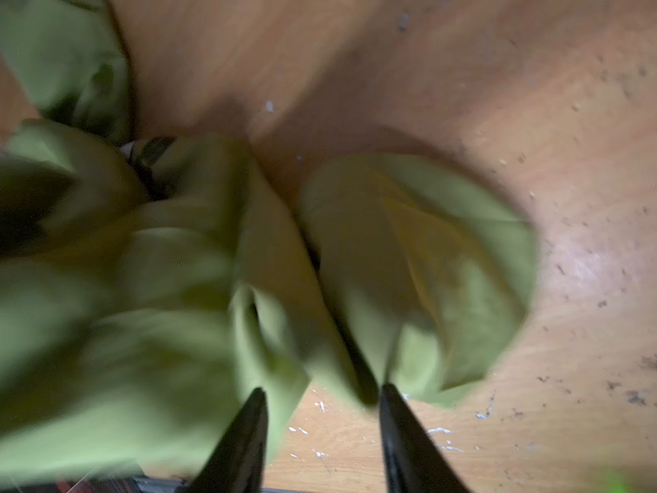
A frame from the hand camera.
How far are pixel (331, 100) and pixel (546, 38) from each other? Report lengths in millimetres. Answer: roughly 125 millimetres
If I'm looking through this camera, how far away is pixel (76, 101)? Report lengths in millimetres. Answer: It's roughly 291 millimetres from the lens.
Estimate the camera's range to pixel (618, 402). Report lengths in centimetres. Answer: The camera is 19.0 centimetres from pixel (618, 402).
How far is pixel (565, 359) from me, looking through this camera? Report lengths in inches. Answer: 7.7 inches, roughly.
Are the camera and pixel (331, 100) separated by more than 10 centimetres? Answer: yes
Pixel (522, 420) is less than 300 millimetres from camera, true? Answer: yes
